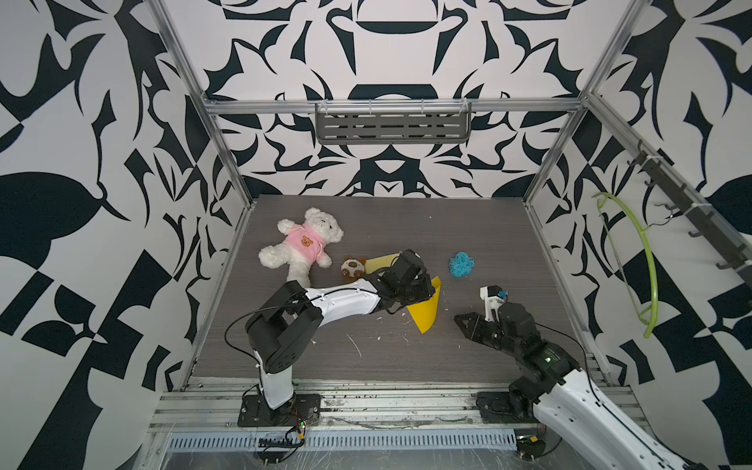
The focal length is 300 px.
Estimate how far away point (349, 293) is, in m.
0.578
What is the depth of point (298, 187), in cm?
121.3
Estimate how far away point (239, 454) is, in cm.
69.8
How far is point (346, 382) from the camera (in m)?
0.821
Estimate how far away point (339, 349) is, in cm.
86.1
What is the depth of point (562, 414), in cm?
60.1
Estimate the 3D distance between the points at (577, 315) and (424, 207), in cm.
65.3
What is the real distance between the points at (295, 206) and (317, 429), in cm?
79.6
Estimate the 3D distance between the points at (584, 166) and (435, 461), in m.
0.947
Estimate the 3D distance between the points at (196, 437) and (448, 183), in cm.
111.8
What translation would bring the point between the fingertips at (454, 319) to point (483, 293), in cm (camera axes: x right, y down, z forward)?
6.4, -7.8, -4.3
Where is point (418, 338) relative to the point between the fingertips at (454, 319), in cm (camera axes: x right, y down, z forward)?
-8.6, 7.6, 6.9
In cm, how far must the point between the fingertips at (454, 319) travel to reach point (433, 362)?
14.3
